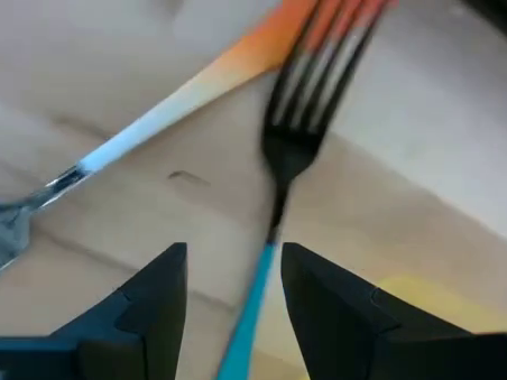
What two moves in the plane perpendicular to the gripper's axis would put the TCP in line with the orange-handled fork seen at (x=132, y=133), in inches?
1.4 in left, 1.4 in up
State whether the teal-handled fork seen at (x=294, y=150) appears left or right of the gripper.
right
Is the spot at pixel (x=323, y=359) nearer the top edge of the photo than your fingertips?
no
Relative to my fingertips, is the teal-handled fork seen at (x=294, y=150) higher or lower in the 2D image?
higher
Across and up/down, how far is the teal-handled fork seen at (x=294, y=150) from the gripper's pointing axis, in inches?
0.7 in right, 1.1 in up
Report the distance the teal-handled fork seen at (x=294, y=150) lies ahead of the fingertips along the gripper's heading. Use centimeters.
2.6 cm
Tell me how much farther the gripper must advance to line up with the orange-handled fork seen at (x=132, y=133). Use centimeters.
2.1 cm
